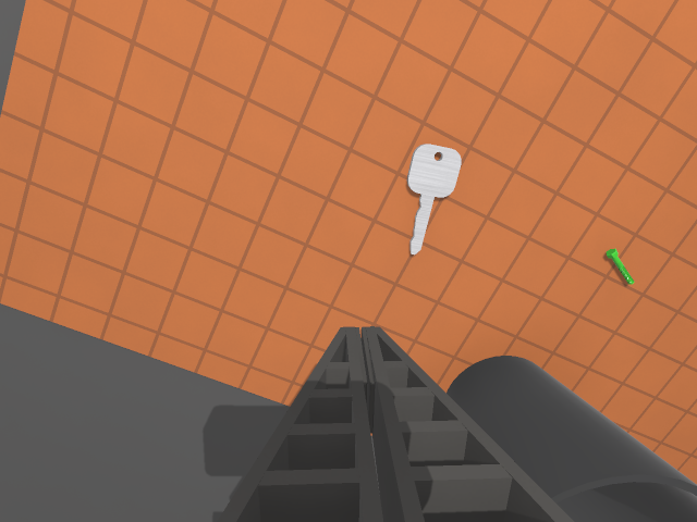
How far ahead along the tool axis is the key from the TCP, in inches? No need to be exact. 3 inches.
Along the line the hand is pointing, how far ahead of the fingertips does pixel (572, 387) lie, in inches? No need to be exact. 3 inches.
To center the cup on the gripper's axis, what sideways and vertical motion is required, in inches? No need to be exact. 3 inches right, then 2 inches down.
Could you work out the full three-part move from my fingertips to pixel (606, 516), in inches? No need to be exact. 5 inches right, then 4 inches down, then 1 inch forward.
Operator question: is the key to the gripper's left in this view? Write 1 for yes and 0 for no. 0
From fingertips to the bolt, what's the distance, in inches? No need to be exact. 6 inches.
